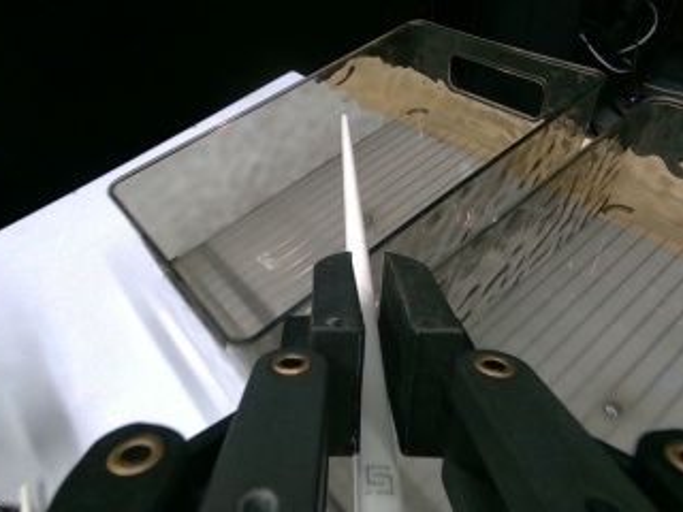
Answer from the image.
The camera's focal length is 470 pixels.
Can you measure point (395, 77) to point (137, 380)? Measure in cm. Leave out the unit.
29.3

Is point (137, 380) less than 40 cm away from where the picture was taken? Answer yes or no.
yes

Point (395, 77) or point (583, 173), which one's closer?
point (583, 173)

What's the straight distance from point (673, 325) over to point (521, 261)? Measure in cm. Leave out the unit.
7.9

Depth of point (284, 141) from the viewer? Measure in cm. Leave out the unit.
33.4

